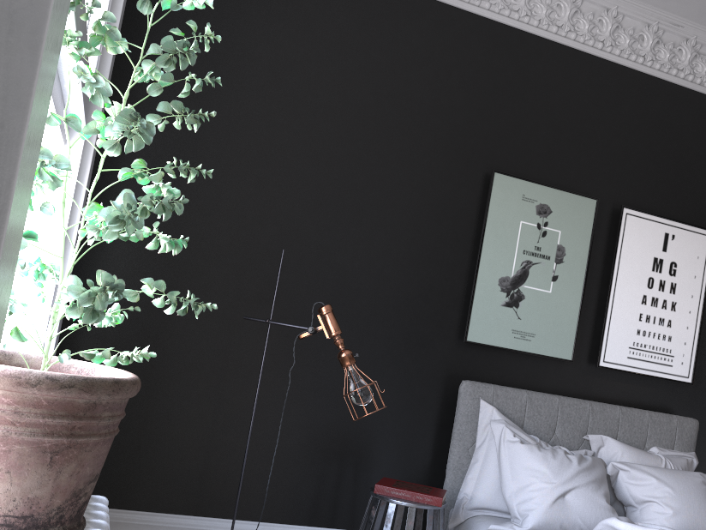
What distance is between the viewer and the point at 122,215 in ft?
4.04

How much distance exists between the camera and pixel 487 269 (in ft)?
15.2

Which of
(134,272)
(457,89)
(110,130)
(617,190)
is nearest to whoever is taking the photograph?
(110,130)

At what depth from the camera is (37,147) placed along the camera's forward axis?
103cm

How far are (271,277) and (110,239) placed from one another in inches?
118

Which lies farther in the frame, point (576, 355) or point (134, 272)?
point (576, 355)

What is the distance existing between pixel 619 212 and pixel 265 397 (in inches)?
104

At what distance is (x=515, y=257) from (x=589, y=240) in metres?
0.56

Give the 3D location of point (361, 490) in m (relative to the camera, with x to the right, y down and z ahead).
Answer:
(0.05, 1.32, 4.38)

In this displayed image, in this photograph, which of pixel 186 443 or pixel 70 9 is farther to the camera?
pixel 186 443

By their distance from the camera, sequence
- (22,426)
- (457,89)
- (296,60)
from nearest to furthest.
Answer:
(22,426)
(296,60)
(457,89)

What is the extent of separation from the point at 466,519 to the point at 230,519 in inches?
51.4

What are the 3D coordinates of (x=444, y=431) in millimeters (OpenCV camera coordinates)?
(554, 1012, 4555)

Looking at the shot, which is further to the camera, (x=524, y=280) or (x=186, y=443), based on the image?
(x=524, y=280)

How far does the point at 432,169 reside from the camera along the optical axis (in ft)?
15.1

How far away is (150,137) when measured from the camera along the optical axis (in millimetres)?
1265

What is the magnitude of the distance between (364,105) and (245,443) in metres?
2.05

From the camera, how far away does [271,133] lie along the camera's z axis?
14.1ft

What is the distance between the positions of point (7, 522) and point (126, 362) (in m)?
0.38

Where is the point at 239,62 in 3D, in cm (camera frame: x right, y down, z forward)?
(-63, -112, 428)

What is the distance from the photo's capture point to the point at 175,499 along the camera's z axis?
159 inches

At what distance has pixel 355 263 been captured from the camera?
4.43 m

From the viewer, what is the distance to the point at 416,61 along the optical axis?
15.1 feet
